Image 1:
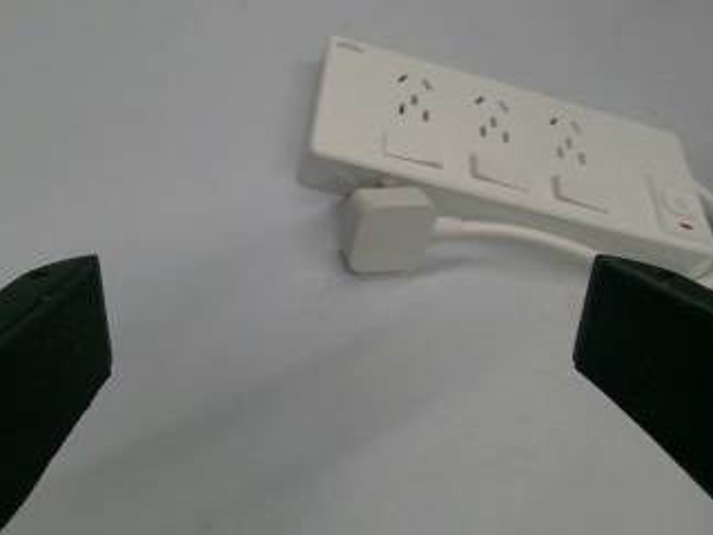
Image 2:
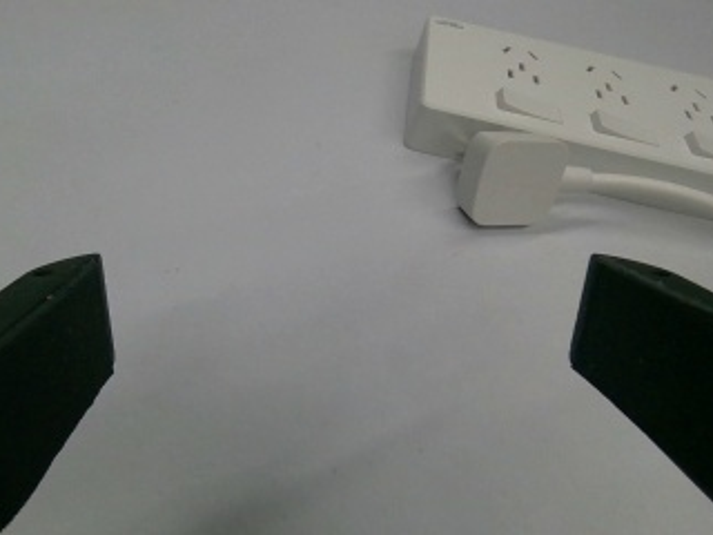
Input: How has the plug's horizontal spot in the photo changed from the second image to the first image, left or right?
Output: left
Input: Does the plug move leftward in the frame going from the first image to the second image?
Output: no
